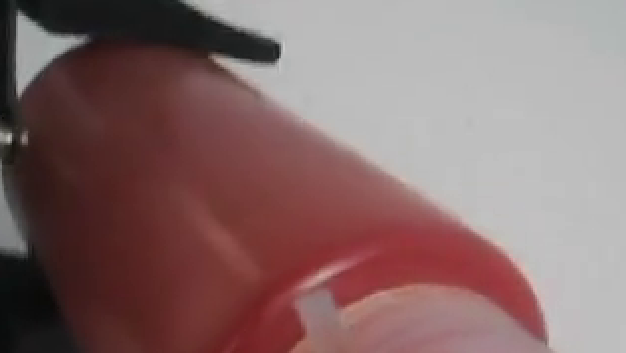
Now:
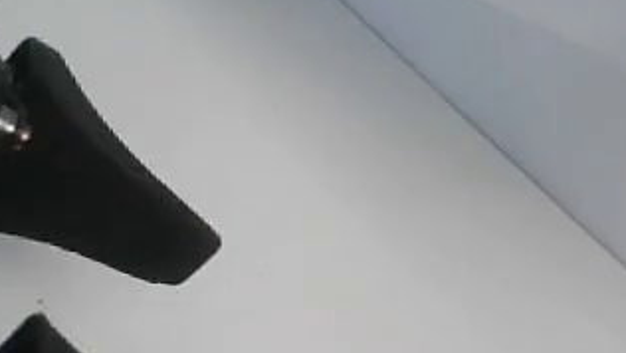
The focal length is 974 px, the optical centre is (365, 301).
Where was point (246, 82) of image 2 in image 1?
out of view
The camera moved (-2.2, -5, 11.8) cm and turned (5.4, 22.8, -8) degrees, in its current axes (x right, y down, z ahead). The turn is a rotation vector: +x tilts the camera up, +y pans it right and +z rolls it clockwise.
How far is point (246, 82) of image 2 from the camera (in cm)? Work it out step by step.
Match in image 1: out of view, so can't triangulate
Depth by eye ~ 44.7 cm
